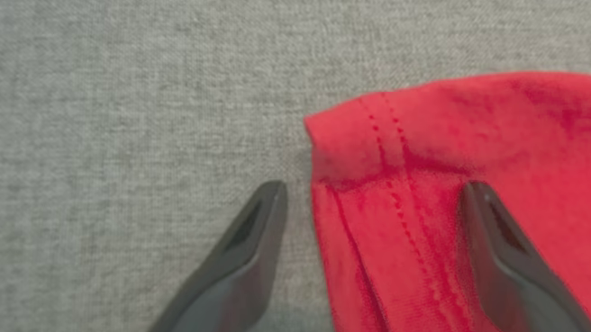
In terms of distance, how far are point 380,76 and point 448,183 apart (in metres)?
0.031

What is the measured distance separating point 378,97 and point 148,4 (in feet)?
0.208

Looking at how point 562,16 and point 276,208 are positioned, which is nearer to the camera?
point 276,208

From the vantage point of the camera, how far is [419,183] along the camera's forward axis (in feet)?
0.320

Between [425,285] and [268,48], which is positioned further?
[268,48]

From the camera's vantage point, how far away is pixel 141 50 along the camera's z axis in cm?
11.1

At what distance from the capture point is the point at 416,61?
0.358 ft

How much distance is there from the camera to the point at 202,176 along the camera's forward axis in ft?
0.331

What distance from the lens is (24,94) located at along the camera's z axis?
0.355 feet

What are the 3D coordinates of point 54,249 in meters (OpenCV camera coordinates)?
(-0.049, 0.017, 0.097)

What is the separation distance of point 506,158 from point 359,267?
0.144 feet

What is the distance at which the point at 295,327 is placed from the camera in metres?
0.091

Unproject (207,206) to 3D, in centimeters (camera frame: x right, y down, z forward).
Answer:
(-1.9, 0.9, 9.9)

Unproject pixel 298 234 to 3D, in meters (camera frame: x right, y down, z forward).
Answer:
(0.001, 0.015, 0.098)

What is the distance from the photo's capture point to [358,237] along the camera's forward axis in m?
0.094

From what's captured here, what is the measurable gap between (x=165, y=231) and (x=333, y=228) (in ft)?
0.117

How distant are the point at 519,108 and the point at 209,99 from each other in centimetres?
7.3

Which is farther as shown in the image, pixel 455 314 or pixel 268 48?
pixel 268 48

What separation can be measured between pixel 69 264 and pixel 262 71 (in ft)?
0.194

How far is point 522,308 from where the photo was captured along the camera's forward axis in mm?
68

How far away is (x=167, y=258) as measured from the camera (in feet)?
0.314
